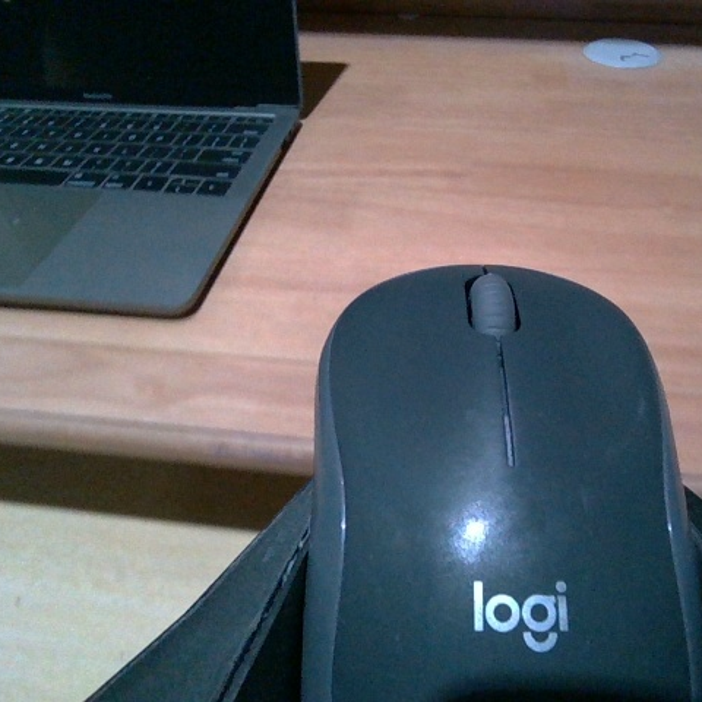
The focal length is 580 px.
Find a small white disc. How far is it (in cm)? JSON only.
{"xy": [620, 53], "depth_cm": 53.4}
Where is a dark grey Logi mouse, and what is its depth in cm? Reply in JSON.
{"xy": [503, 438], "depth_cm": 8.0}
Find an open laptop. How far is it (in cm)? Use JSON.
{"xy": [101, 176], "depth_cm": 35.1}
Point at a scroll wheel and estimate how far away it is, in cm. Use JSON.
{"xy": [489, 300], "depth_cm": 9.8}
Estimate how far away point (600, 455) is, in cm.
8.0
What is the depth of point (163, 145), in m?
0.376
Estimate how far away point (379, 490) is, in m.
0.076
